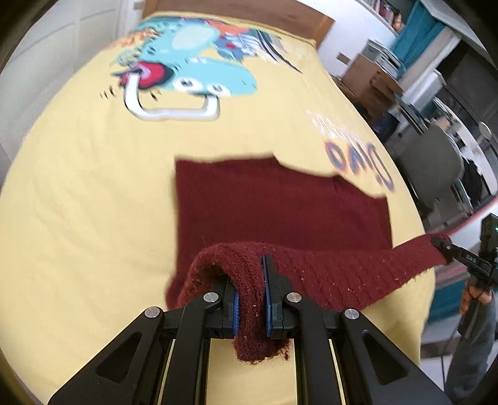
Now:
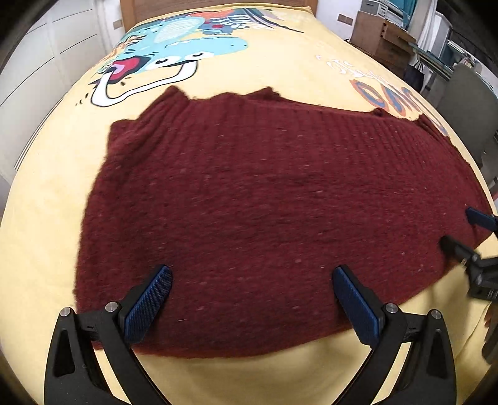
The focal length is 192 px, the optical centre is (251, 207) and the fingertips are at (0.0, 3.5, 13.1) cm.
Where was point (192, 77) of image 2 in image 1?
[216, 121]
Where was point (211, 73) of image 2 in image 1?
[230, 121]
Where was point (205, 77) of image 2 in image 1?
[226, 123]
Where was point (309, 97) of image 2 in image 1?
[292, 158]
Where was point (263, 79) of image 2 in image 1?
[266, 138]
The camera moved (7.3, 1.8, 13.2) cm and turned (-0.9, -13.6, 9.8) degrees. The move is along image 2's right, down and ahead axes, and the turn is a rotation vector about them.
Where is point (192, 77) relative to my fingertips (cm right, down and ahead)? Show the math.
In image 1: (216, 121)
Lens distortion: too large to triangulate
Depth ≈ 22.9 cm
Right of the camera ≈ -8.8 cm
Down from the camera ≈ -19.6 cm
From the fingertips = (right, down, depth) - fingertips = (-8.8, -19.6, 22.9) - (0.0, 3.5, 13.1) = (-8.8, -23.1, 9.8) cm
Between the fingers? no
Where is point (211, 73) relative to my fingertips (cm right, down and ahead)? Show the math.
In image 1: (230, 121)
Lens distortion: too large to triangulate
Depth ≈ 23.4 cm
Right of the camera ≈ -6.1 cm
Down from the camera ≈ -20.3 cm
From the fingertips = (right, down, depth) - fingertips = (-6.1, -20.3, 23.4) - (0.0, 3.5, 13.1) = (-6.1, -23.8, 10.3) cm
Between the fingers? no
